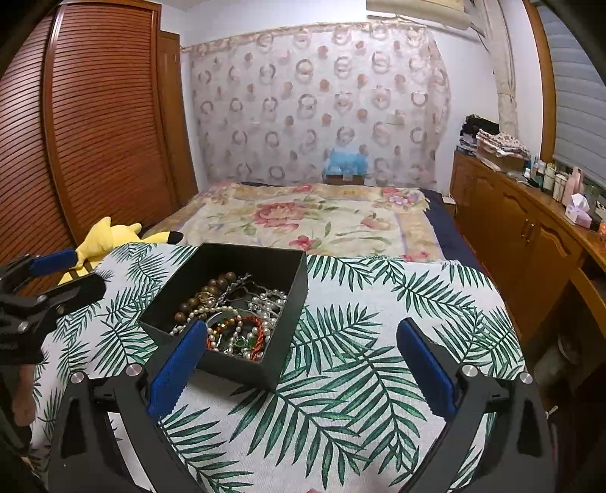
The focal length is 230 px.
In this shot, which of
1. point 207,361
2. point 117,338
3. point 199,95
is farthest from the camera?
point 199,95

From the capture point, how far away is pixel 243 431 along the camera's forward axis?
0.468 feet

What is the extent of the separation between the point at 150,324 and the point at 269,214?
3.253ft

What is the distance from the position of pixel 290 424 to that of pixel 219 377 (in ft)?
0.26

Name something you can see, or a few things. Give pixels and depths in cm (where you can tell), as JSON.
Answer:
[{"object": "box", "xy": [292, 303], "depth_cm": 20.0}, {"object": "jewelry", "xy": [231, 319], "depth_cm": 21.8}, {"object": "wooden louvred door", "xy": [95, 114]}]

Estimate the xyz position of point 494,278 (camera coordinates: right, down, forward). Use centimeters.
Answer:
(122.0, 14.0, 110.4)

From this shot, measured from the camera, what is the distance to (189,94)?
1686 millimetres

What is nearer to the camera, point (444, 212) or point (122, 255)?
point (122, 255)

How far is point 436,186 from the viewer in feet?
5.89

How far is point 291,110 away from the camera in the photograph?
1711 mm

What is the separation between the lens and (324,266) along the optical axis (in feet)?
0.99

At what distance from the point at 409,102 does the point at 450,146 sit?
540 millimetres

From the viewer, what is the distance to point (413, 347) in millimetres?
85

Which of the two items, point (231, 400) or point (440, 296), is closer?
point (231, 400)

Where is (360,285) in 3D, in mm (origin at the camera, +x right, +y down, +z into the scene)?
(70, 35, 269)

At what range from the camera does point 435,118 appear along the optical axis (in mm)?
1462

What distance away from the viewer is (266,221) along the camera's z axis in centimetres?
107.3

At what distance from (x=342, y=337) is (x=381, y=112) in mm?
1964
